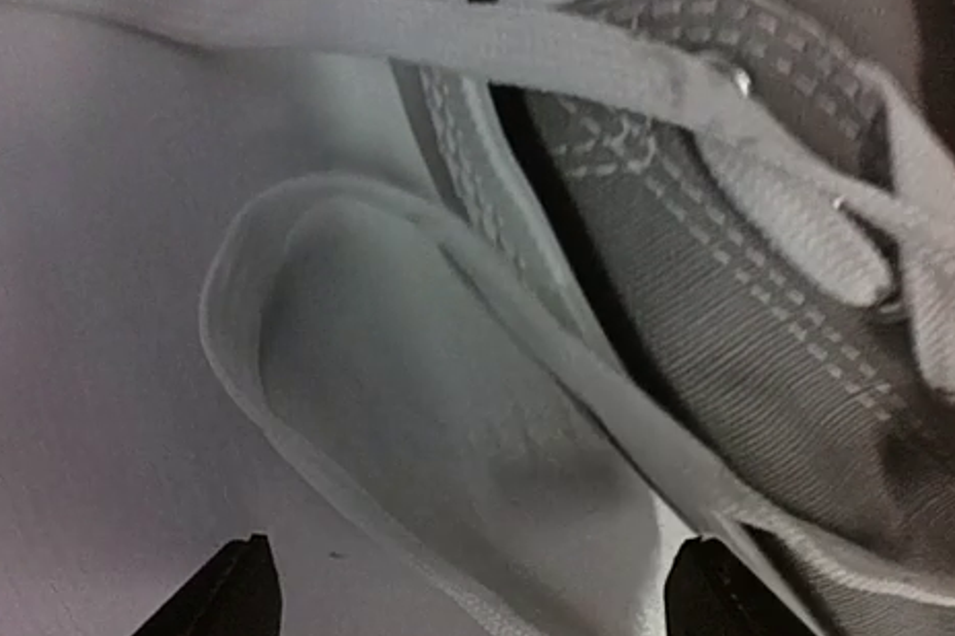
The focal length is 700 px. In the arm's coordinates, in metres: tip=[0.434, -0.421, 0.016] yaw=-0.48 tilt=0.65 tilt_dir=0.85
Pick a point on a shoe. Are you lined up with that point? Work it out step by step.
Shoe: pixel (735, 200)
Where the gripper would land, going straight down: (474, 554)
Error right in the picture ≈ 0.024 m
Error up in the picture ≈ 0.051 m
Picture right, in the arm's axes = (cos(yaw), sin(yaw)) = (cos(-0.48), sin(-0.48)) = (0.887, -0.462)
Picture up, in the arm's axes = (-sin(yaw), cos(yaw)) = (0.462, 0.887)
Move = error right * picture right + error up * picture up = 0.024 * (0.887, -0.462) + 0.051 * (0.462, 0.887) = (0.045, 0.034) m
Target = tip + move = (0.434, -0.421) + (0.045, 0.034) = (0.479, -0.387) m
Distance to move = sqrt(0.045^2 + 0.034^2) = 0.056 m
Lined up (within 0.02 m)? 0.056 >= 0.02, so no
